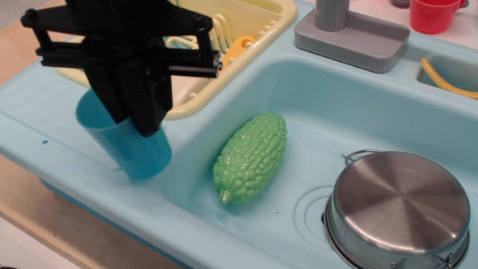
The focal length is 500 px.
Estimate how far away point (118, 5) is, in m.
0.22
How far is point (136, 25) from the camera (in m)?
0.23
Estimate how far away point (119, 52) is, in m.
0.25
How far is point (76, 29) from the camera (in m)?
0.24
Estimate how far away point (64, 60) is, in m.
0.27
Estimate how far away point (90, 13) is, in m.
0.23
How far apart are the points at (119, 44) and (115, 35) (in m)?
0.03
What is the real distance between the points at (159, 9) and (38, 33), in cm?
6.8
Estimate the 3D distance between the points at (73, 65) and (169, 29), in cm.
6.9
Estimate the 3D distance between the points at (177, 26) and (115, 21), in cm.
2.8
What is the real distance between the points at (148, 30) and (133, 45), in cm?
3.0
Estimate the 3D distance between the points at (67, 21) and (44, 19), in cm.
1.4
